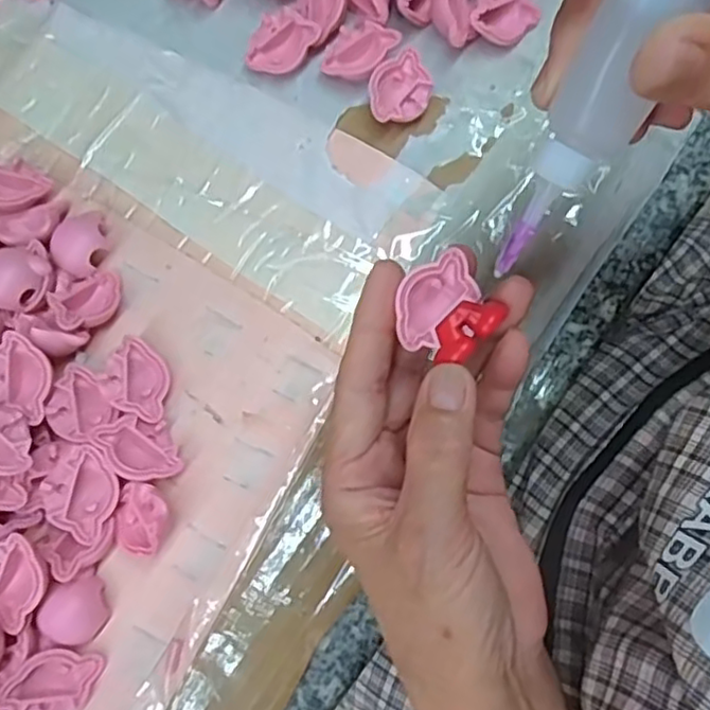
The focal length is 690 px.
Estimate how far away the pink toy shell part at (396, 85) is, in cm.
32.6
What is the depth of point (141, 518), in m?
0.279
